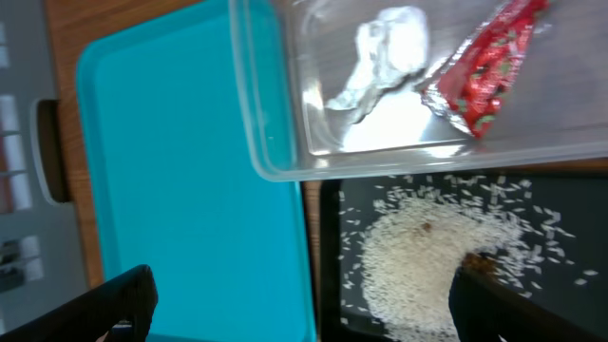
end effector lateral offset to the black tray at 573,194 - Right by 22 centimeters
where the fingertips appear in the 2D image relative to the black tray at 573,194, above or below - Below
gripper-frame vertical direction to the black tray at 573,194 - Down
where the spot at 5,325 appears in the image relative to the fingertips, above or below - Below
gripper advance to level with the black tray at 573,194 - 14 centimeters
